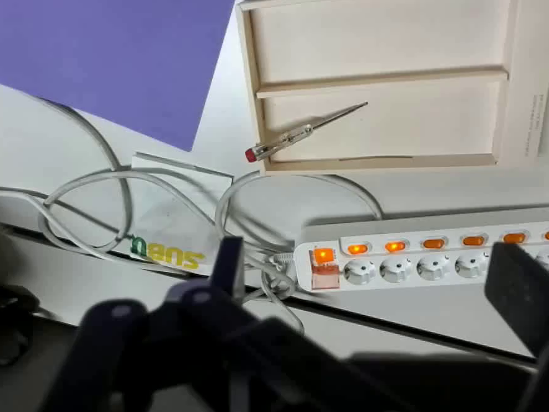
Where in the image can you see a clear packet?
(172, 210)

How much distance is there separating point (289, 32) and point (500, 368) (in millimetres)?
419

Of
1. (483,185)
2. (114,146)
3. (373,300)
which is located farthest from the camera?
(373,300)

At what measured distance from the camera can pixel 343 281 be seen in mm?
542

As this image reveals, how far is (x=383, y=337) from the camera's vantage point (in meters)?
0.641

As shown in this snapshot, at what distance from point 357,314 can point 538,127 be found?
33.6 cm

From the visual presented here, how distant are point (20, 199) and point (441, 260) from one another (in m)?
0.552

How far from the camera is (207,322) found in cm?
10.6

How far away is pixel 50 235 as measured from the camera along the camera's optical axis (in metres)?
0.643

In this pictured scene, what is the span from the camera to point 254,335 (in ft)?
0.305

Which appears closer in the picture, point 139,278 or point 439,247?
point 439,247

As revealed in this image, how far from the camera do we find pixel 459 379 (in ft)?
0.294

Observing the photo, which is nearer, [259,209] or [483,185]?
[483,185]

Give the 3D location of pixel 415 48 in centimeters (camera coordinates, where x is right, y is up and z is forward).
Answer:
(13.8, 15.4, 44.3)

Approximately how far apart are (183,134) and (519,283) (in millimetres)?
450

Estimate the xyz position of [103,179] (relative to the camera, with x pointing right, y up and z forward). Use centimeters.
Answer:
(-21.4, 3.4, 57.6)

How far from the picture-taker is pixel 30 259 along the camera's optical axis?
68.2 cm

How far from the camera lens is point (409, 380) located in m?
0.090
